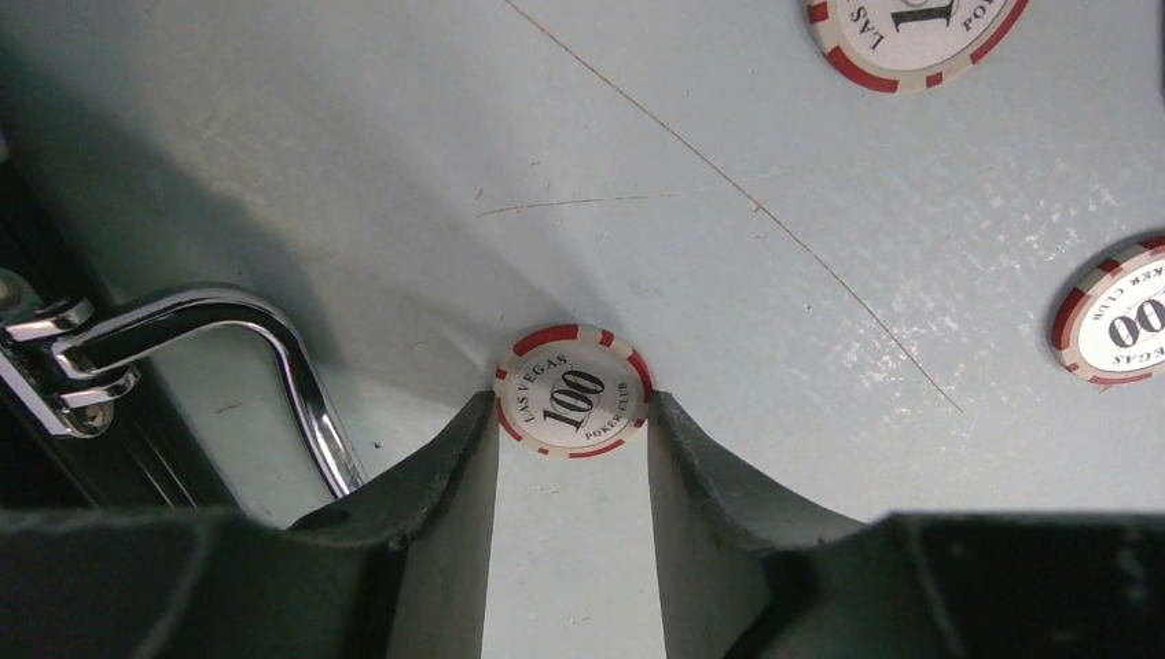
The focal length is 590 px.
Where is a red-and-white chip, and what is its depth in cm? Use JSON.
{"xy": [572, 380], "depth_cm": 14.5}
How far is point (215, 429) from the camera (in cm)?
15.3
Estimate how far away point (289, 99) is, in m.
0.112
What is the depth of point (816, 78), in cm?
11.2
